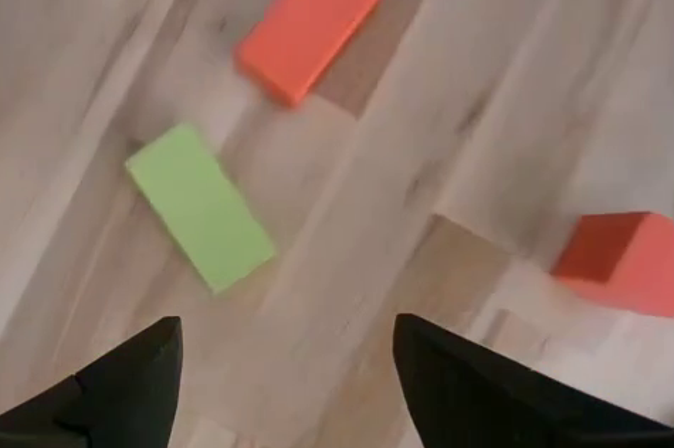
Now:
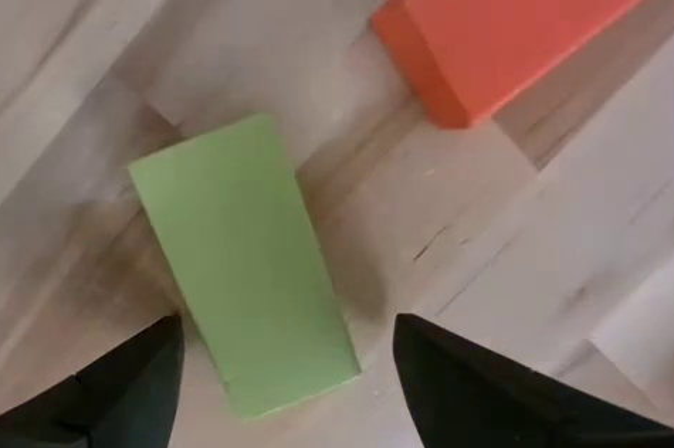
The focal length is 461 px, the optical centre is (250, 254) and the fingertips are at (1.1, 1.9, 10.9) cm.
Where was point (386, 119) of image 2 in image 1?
[258, 114]
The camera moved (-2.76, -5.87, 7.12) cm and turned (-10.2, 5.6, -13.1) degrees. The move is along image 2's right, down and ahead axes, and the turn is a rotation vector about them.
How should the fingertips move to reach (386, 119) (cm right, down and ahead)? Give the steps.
In image 1: (258, 114)
Lens distortion: small
With the camera's turn undone = (258, 114) rotated by (10.2, -5.6, 13.1) degrees = (256, 20)
Shift in x = 256 − 386 = -130 px
Pixels from centre = 256 − 250 = 6 px
Depth = (focal length × move right − pixels from centre × move ahead) / shift = (461 × (-2.76) − 6 × 7.12) / (-130) = (-1272.36 − 42.72) / (-130) = -1315.08 / (-130) = 10.1 cm
Right of the camera = (x − centre x) × depth / focal length = (386 − 250) × 10.1 / 461 = 3.0 cm
Down from the camera = (y − centre y) × depth / focal length = (119 − 254) × 10.1 / 461 = -3.0 cm
Offset = (right, down, depth) − fingertips = (3.0, -3.0, 10.1) − (1.1, 1.9, 10.9) = (1.9, -4.9, -0.8) cm
Is that point where the fingertips would close? no
